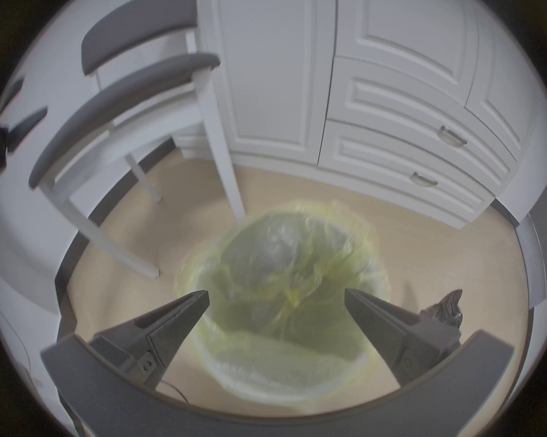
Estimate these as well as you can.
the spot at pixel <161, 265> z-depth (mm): 406
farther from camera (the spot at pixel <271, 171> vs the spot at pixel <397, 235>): spot at pixel <271, 171>
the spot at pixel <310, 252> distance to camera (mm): 211
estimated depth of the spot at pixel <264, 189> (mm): 585
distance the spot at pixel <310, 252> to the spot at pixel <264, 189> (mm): 419
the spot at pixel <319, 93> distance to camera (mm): 332
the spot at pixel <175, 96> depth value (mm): 135
